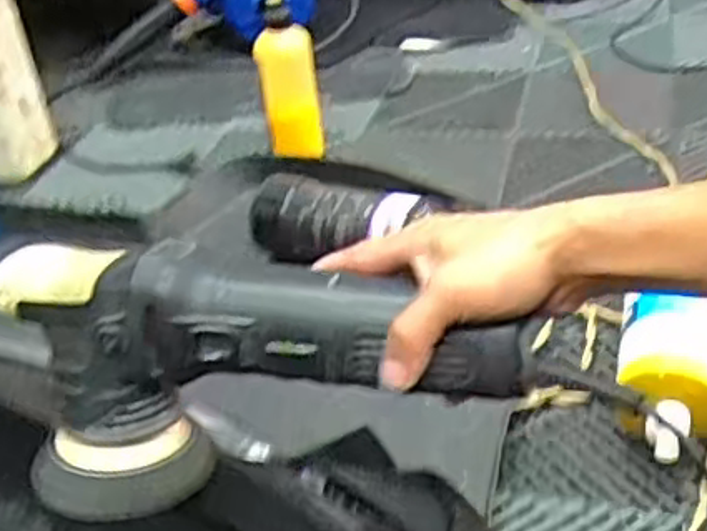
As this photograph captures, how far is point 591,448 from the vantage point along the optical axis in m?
0.741

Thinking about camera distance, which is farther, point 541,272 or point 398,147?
point 398,147

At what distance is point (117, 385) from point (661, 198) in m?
0.310

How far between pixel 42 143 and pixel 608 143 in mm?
709

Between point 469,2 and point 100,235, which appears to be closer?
point 100,235

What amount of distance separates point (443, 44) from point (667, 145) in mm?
413

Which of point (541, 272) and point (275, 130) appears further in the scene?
point (275, 130)

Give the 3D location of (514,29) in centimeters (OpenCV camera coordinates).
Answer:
(24.3, -35.6, 141.2)

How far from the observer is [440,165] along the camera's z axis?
3.940 ft

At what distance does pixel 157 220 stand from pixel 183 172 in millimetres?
158

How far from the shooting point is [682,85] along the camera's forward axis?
1242 millimetres

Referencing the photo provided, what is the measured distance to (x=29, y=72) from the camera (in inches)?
47.17

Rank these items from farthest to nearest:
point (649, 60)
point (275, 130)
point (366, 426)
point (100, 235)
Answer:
point (649, 60) > point (275, 130) > point (100, 235) > point (366, 426)

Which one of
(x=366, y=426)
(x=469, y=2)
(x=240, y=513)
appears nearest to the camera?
(x=240, y=513)

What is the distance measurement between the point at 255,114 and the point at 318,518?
0.769m

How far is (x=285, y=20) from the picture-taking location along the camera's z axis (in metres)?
1.097

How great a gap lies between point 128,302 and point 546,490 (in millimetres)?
364

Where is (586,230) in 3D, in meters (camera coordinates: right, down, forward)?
(0.110, -0.016, 0.442)

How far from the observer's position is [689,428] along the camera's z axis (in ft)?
2.278

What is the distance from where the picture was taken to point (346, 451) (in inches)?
27.05

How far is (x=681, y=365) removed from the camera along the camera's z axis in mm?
697

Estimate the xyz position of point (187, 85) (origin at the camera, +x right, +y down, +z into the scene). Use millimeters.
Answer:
(-238, -258, 1372)

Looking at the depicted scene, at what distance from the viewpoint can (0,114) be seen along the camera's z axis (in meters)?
1.172
